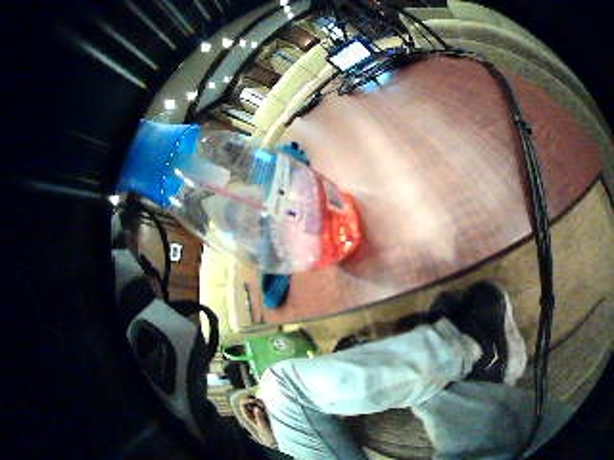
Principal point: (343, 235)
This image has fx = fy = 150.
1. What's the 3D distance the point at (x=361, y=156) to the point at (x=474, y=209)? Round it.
14cm.
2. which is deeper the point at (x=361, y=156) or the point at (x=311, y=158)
The point at (x=311, y=158).
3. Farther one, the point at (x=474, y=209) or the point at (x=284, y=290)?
The point at (x=284, y=290).
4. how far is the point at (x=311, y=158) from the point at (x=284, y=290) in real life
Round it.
23cm.
